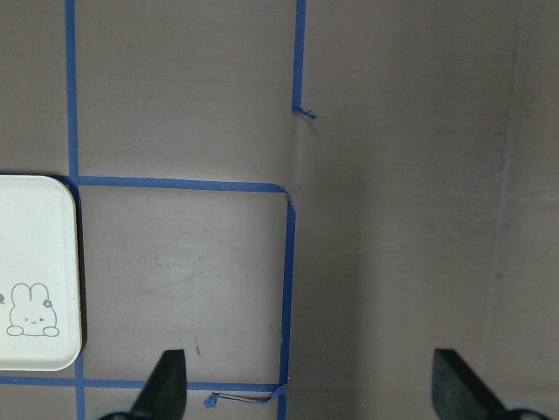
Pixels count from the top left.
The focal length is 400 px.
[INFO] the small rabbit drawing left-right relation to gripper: Left.
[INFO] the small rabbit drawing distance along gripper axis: 0.29m.
